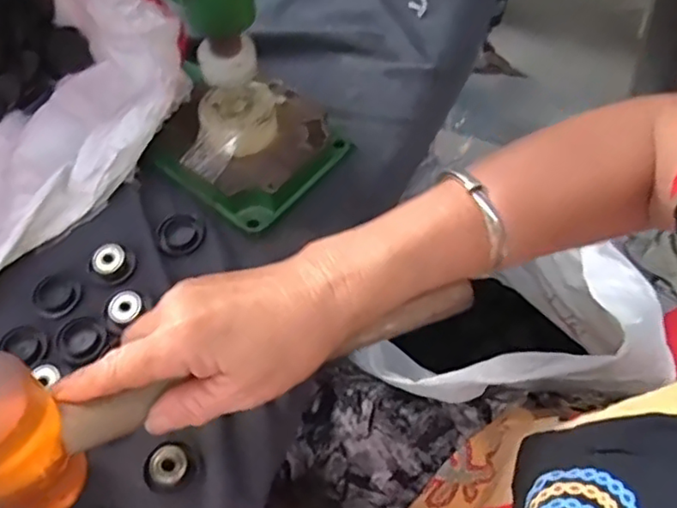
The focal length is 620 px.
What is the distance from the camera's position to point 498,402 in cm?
49.5

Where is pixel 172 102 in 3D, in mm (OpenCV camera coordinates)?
(-119, -108, 434)

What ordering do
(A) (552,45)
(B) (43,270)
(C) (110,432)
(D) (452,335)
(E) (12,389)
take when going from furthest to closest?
1. (A) (552,45)
2. (D) (452,335)
3. (B) (43,270)
4. (C) (110,432)
5. (E) (12,389)

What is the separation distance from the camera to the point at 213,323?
0.280m

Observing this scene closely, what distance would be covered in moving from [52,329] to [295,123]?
0.232 m

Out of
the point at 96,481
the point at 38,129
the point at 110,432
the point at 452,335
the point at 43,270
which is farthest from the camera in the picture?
the point at 452,335

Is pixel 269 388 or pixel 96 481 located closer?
pixel 269 388

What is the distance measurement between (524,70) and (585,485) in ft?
4.006

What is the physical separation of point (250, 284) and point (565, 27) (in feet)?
4.404

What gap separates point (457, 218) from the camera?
317 millimetres

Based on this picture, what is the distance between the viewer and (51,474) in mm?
292

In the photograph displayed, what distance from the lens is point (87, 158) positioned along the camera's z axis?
0.451 meters

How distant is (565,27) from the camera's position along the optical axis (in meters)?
1.410

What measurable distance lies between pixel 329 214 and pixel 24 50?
0.302 m

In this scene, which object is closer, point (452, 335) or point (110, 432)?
point (110, 432)

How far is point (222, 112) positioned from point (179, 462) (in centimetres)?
24.3

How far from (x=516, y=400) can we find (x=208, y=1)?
1.214ft

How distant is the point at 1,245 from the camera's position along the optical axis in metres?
0.414

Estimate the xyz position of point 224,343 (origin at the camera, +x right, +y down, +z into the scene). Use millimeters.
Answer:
(-53, 41, 281)

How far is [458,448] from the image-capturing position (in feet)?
1.509

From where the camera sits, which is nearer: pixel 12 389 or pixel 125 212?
pixel 12 389

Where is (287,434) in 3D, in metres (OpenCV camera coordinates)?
(-0.039, 0.139, 0.472)

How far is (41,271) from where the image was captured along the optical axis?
0.433 meters
